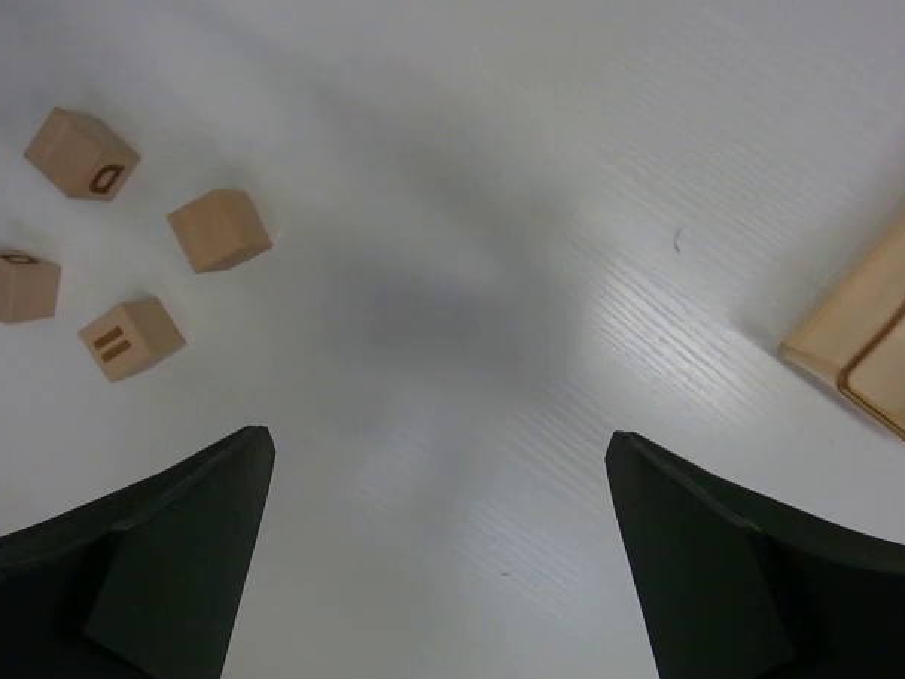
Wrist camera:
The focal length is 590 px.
fingertips to the small wood block located at (x=134, y=334) along approach axis (cm): 11.6
hand lateral shift for the small wood block located at (x=134, y=334) (cm): left by 14.7
lateral correction for the plain wood block located at (x=867, y=310) (cm): right by 19.5
TCP approach distance the plain wood block located at (x=867, y=310) (cm): 10.7
